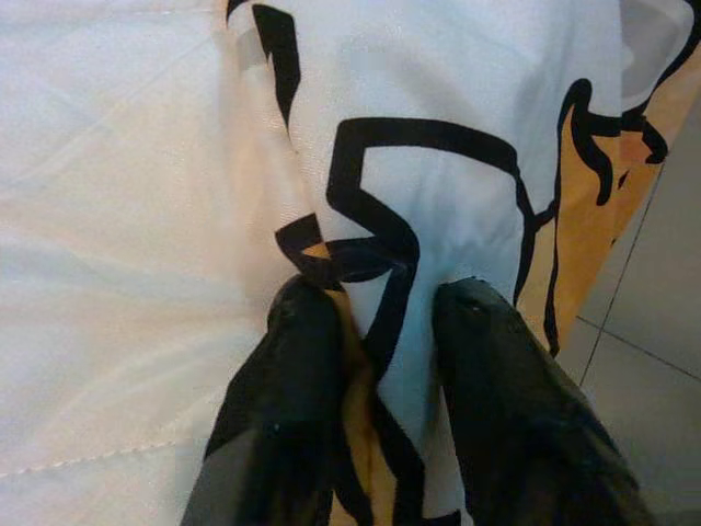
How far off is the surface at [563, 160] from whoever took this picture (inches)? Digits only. 5.5
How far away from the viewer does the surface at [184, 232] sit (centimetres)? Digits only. 9.8
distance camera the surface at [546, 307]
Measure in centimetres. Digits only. 16.4
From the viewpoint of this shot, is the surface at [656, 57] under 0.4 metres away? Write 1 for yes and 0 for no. 1
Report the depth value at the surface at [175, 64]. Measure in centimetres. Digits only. 10.5
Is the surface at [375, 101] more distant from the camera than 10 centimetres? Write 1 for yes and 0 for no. 0
